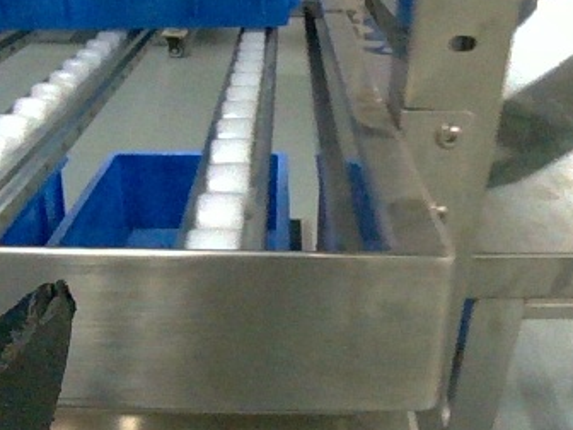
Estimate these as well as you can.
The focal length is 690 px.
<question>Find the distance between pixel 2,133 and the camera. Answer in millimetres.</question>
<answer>416 millimetres or so.</answer>
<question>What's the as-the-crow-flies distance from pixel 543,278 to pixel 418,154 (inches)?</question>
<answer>Roughly 6.4 inches.</answer>
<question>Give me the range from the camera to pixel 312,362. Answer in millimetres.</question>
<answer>Looks like 252 millimetres.</answer>
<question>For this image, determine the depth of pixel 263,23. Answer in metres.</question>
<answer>The depth is 0.662 metres.</answer>
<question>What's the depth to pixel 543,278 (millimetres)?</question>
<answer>Looks like 452 millimetres.</answer>
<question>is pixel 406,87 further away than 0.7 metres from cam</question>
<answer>no</answer>
